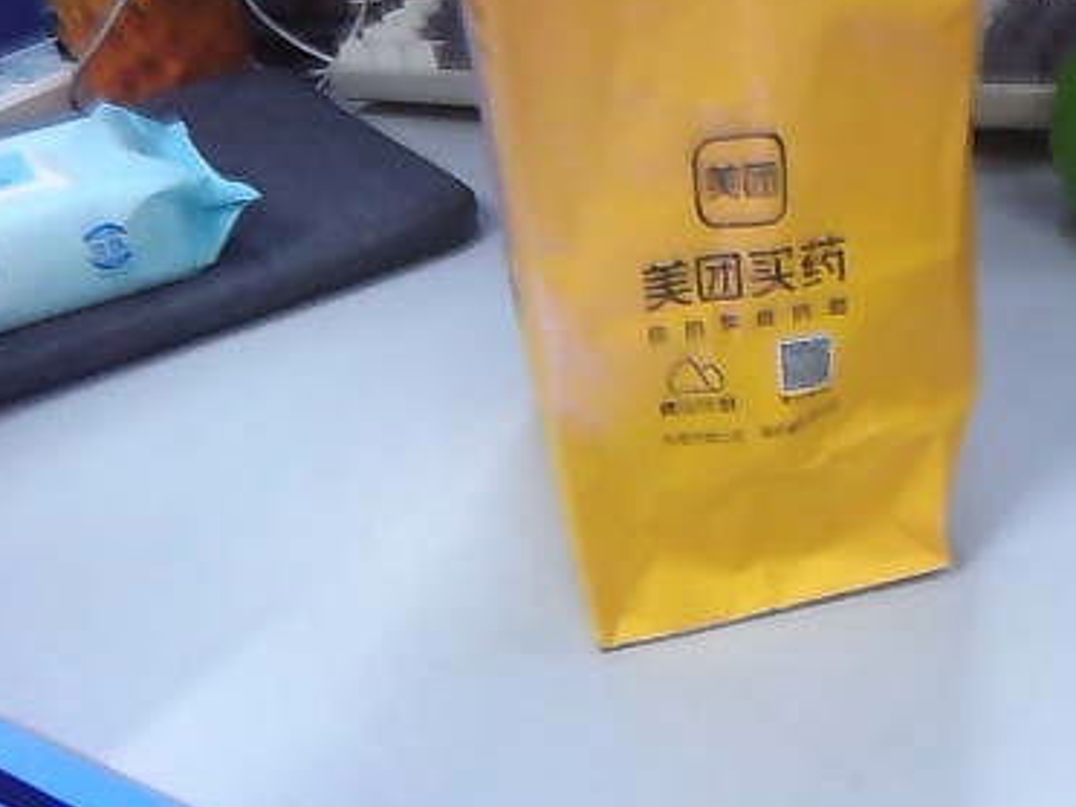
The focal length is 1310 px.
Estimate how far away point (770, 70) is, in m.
0.262
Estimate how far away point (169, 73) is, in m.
0.738
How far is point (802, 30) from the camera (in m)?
0.258
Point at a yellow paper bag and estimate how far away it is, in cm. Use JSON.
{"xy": [724, 33], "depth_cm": 25.6}
